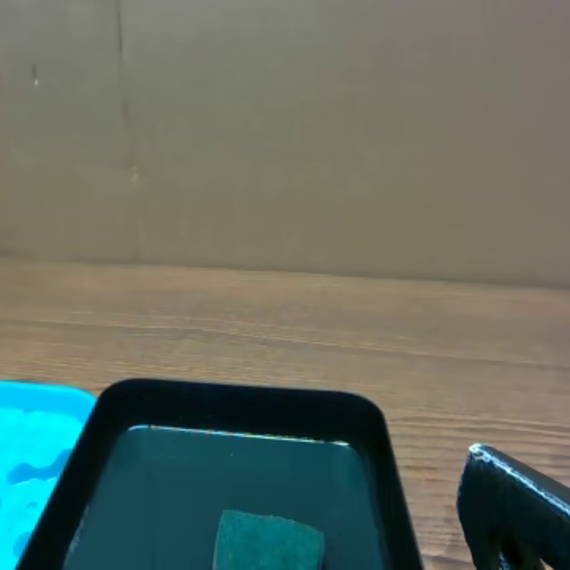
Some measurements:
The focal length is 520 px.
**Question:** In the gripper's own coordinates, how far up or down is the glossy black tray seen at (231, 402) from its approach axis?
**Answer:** Down 15.4cm.

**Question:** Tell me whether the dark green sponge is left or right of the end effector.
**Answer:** Right.

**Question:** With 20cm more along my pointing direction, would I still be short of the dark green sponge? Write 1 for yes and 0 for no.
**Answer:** 0

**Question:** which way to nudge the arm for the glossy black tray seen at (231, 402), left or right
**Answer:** Right.

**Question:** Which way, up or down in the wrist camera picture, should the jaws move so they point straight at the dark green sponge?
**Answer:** Down.

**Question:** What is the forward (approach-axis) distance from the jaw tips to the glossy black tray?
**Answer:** 22.0cm.

